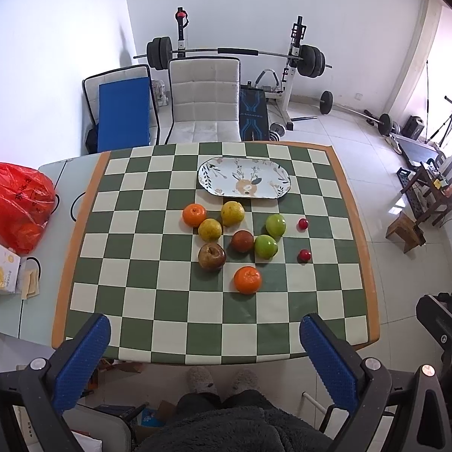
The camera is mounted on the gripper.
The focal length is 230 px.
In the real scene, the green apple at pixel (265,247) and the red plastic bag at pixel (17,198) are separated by 0.699 metres, point to point.
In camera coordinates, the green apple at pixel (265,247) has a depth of 0.530 metres.
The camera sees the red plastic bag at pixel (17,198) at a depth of 0.493 metres.
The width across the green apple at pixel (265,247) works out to 0.056 metres.
